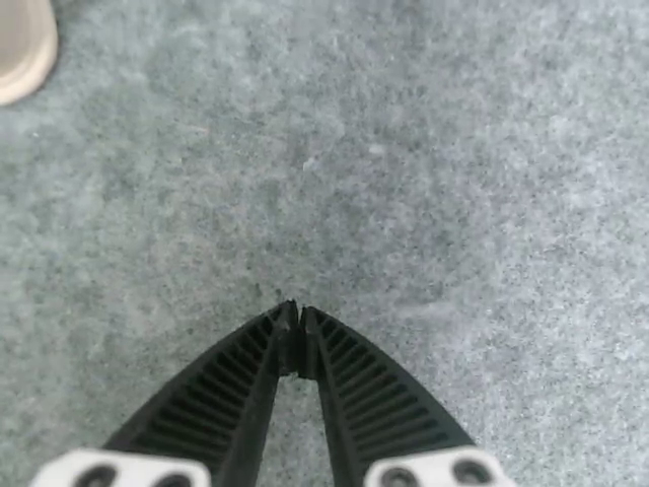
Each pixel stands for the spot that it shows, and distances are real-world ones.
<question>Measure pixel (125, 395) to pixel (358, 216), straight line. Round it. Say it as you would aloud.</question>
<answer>three inches</answer>
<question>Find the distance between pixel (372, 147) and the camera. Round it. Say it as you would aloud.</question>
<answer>five inches</answer>
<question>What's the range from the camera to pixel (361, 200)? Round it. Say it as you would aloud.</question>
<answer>five inches</answer>
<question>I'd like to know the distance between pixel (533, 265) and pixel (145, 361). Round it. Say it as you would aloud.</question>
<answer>five inches</answer>
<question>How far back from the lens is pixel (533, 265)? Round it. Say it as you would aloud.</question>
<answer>six inches</answer>
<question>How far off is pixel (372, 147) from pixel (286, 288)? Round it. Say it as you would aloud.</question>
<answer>two inches</answer>
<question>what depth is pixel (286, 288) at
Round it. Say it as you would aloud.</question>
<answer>five inches</answer>
